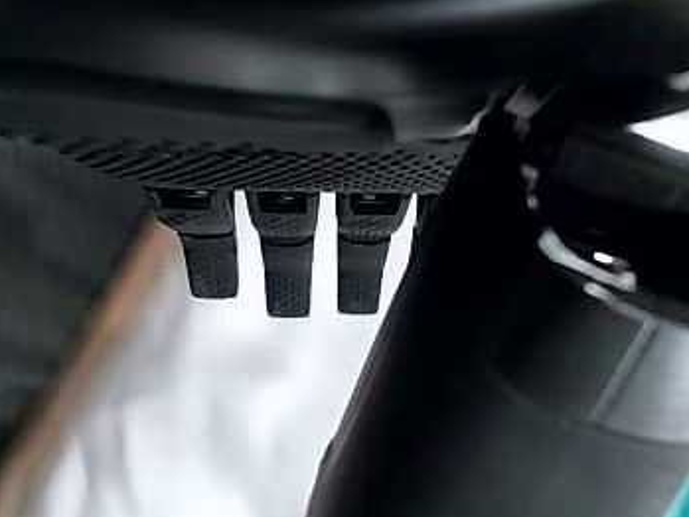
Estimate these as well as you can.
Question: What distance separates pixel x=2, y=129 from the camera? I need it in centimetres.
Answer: about 6.6 cm

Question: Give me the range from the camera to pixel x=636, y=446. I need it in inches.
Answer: about 2.2 in

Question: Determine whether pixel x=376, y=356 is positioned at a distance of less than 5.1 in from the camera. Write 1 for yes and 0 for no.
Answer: 1

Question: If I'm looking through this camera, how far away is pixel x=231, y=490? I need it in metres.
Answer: about 0.301 m

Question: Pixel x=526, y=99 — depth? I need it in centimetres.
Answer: about 6.0 cm

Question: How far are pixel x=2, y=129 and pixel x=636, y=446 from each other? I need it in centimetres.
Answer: about 7.3 cm

